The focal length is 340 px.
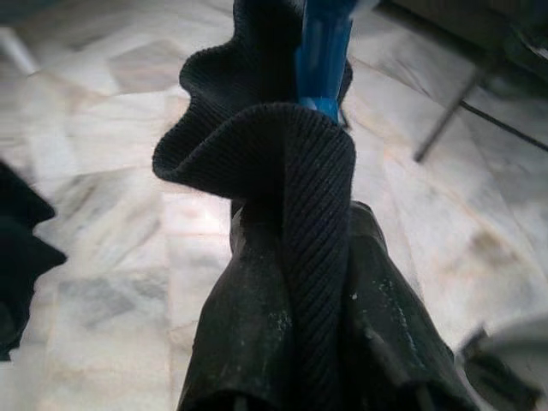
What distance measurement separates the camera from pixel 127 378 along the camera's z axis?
0.74 metres

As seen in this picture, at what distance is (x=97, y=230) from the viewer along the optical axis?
0.90 meters

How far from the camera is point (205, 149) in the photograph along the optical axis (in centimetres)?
7.0

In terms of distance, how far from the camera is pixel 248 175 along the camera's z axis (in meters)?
0.08

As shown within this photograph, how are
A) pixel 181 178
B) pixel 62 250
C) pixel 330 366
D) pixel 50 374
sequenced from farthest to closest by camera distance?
1. pixel 62 250
2. pixel 50 374
3. pixel 181 178
4. pixel 330 366

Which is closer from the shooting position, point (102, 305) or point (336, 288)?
point (336, 288)

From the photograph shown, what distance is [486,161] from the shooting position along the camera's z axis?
40.03 inches

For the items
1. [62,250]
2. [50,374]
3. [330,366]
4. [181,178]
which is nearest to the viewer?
[330,366]

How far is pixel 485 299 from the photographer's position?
831mm

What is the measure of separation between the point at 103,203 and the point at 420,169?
90.9cm

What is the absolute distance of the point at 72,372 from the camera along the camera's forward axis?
746 millimetres

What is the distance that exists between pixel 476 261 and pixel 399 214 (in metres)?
0.22

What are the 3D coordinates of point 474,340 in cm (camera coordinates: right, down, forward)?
(22.3, 14.7, 38.1)

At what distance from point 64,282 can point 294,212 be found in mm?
956

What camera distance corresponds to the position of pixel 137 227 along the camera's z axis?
0.91 meters

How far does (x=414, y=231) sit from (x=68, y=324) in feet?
2.92

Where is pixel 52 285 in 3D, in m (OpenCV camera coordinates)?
(-0.548, 0.190, 0.837)

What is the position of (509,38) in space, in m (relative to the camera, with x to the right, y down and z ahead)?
(0.568, -0.412, 0.827)

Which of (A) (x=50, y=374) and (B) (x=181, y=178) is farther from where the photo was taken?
(A) (x=50, y=374)

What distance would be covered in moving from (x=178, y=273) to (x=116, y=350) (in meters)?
0.21

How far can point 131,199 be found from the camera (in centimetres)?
94.7

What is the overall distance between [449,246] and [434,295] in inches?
5.75

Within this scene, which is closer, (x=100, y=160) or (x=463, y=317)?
(x=463, y=317)
